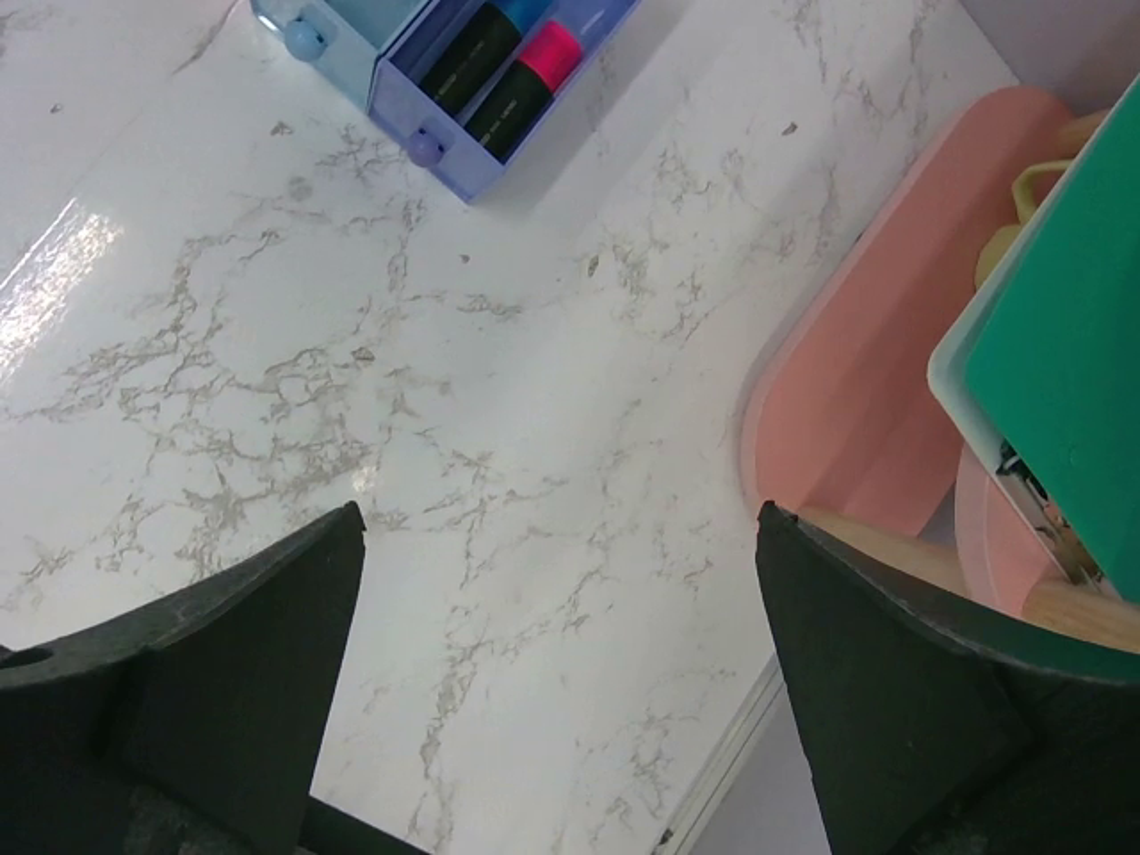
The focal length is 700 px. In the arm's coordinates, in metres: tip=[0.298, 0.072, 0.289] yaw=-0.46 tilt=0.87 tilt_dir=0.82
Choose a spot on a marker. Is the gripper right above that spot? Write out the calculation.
Marker: at (501, 25)
Spot straight below the gripper: (409, 446)
Error right in the image ≈ 0.050 m
Error up in the image ≈ 0.236 m
Image right, in the arm's axes = (cos(yaw), sin(yaw)) = (cos(-0.46), sin(-0.46)) = (0.896, -0.444)
Image up, in the arm's axes = (-sin(yaw), cos(yaw)) = (0.444, 0.896)
Move = error right × image right + error up × image up = 0.050 × (0.896, -0.444) + 0.236 × (0.444, 0.896) = (0.150, 0.189) m
Goal = tip + move = (0.298, 0.072) + (0.150, 0.189) = (0.448, 0.261) m
Length of the move = √(0.150² + 0.189²) = 0.241 m
Lined up (within 0.02 m)? 0.241 ≥ 0.02, so no
